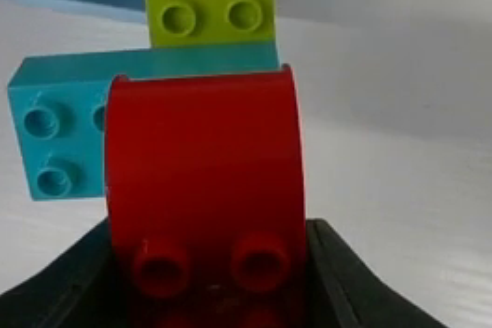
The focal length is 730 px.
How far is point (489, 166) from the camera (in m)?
0.299
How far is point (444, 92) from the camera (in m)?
0.295
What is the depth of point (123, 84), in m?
0.126
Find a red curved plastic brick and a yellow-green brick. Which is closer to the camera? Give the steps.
Red curved plastic brick: pixel (204, 150), depth ≈ 11.7 cm
Yellow-green brick: pixel (217, 2), depth ≈ 17.8 cm
Comparison: 11.7 < 17.8
Closer: red curved plastic brick
